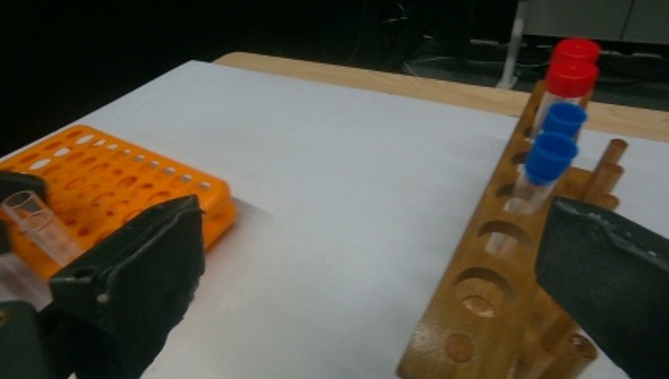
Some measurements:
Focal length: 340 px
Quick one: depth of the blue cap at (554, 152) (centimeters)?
approximately 14.1 cm
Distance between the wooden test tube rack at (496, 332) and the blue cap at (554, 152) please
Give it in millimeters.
approximately 77 mm
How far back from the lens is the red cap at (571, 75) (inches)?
approximately 6.6 in
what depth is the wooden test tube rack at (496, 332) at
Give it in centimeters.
approximately 12.5 cm
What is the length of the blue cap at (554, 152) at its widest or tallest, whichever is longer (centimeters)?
approximately 2.2 cm
